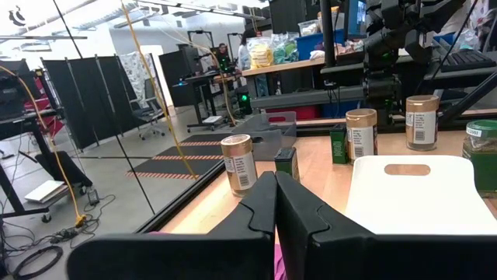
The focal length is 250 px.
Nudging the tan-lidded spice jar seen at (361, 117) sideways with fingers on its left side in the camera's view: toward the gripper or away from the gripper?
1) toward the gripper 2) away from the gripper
2) away from the gripper
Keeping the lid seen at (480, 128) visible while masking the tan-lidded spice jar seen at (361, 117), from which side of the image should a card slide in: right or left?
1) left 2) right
1) left
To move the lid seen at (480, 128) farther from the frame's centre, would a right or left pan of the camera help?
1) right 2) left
2) left
